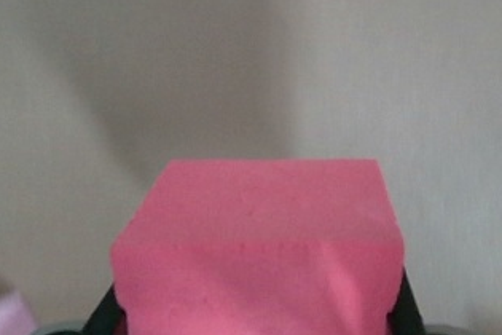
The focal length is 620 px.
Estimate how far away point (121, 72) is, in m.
0.246
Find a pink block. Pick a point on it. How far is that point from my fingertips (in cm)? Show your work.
Where the fingertips would meet: at (264, 313), depth: about 16.4 cm
Pink block: at (257, 268), depth: about 12.8 cm
Forward = object depth - fingertip depth = 12.8 - 16.4 = -3.6 cm
Right of the fingertips: about 0.1 cm
Down from the fingertips: about -2.3 cm
Total distance = sqrt(forward^2 + right^2 + down^2) = sqrt((-3.6)^2 + 0.1^2 + (-2.3)^2) = 4.3 cm
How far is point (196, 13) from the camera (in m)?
0.243
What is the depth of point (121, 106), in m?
0.249
